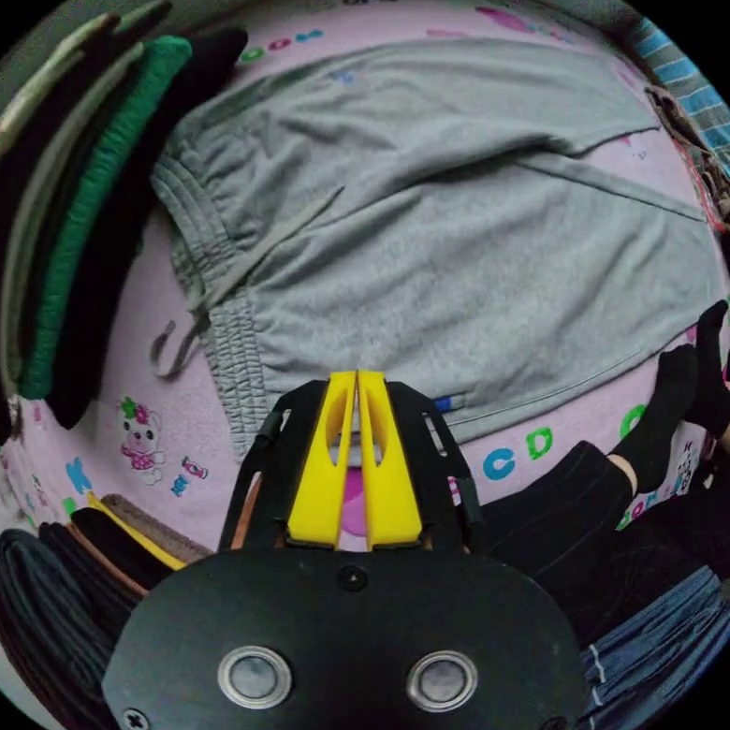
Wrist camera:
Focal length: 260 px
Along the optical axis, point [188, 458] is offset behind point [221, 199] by 4.4 centimeters.
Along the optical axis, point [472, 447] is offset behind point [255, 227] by 3.5 centimeters.
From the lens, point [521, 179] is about 22.7 centimeters away.
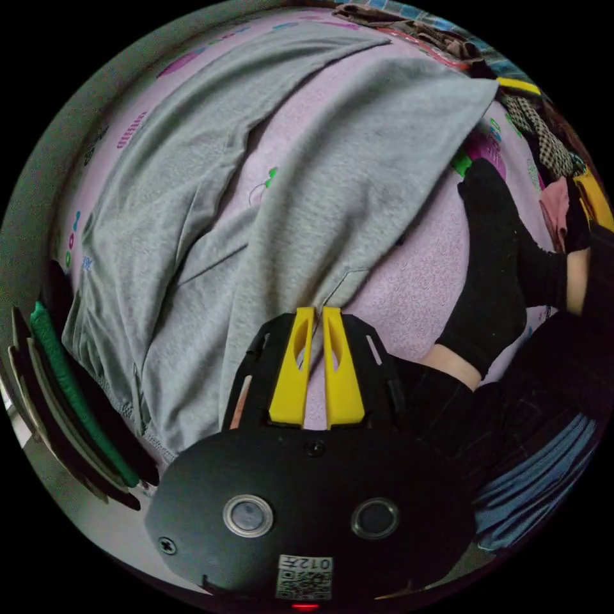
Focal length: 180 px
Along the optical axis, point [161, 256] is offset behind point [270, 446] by 11.5 centimeters.
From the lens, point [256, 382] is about 7.3 centimeters away.
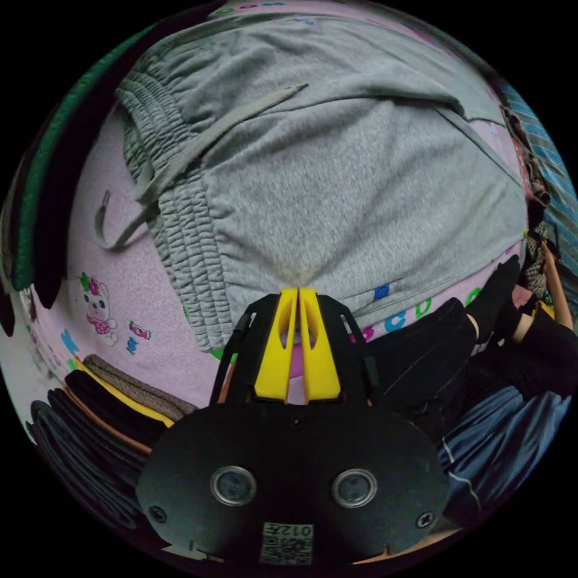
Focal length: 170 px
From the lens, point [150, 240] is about 13.6 centimeters away.
